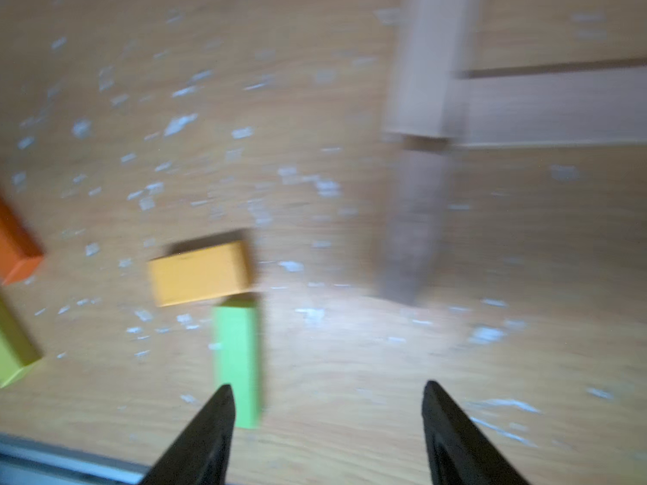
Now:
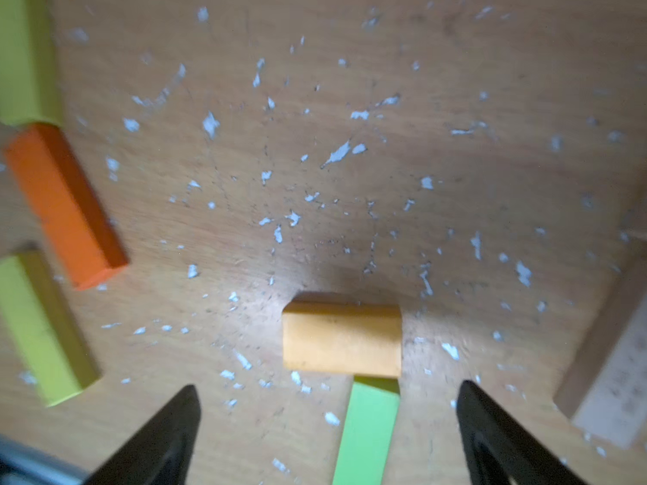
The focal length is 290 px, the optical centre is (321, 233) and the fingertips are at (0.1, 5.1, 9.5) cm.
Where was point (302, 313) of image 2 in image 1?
[163, 258]
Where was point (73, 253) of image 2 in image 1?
out of view
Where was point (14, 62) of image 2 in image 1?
out of view
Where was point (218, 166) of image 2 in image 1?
[91, 160]
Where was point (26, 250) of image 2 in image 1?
out of view
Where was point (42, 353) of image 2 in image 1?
out of view
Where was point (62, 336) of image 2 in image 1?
[3, 326]
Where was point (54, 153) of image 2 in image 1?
out of view
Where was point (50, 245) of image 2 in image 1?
out of view
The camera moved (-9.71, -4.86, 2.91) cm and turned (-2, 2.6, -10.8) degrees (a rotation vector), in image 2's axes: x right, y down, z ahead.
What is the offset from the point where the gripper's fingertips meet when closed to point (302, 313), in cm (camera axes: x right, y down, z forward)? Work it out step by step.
Same point in image 1: (163, 258)
Lens distortion: small
Without the rotation = (163, 258) rotated by (2, -2.6, 10.8) degrees = (145, 216)
Parallax in x = 145 - 302 = -157 px
Pixels from centre = 145 - 321 = -176 px
Depth = (focal length × move right - pixels from centre × move ahead) / parallax = (290 × (-9.71) - (-176) × 2.91) / (-157) = (-2815.9 - (-512.16)) / (-157) = -2303.74 / (-157) = 14.7 cm
Right of the camera ≈ -1.0 cm
Down from the camera ≈ 3.8 cm
From the fingertips = (right, down, depth) - fingertips = (-1.0, 3.8, 14.7) - (0.1, 5.1, 9.5) = (-1.1, -1.3, 5.2) cm
If I closed now, would that point be between the fingertips? no
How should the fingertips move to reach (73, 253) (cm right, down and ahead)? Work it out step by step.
Same point in image 1: out of view, so can't triangulate
Depth by eye ≈ 16.7 cm
Right of the camera = (x - centre x) × depth / focal length = (73 - 321) × 16.7 / 290 = -14.3 cm
Down from the camera = (y - centre y) × depth / focal length = (253 - 233) × 16.7 / 290 = 1.2 cm
From the fingertips = (right, down, depth) - fingertips = (-14.3, 1.2, 16.7) - (0.1, 5.1, 9.5) = (-14.4, -3.9, 7.2) cm
If I closed now, would that point be between the fingertips? no
